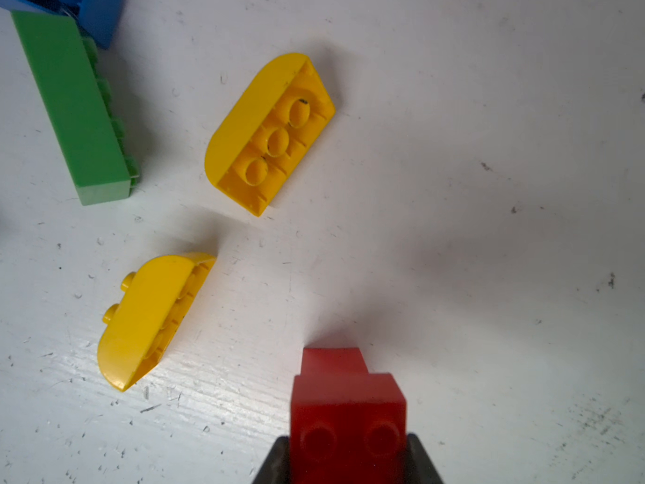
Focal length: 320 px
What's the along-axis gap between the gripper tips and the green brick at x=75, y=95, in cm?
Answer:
8 cm
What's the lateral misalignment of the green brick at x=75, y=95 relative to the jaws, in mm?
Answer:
left: 111 mm
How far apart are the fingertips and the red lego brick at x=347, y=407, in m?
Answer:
0.02 m
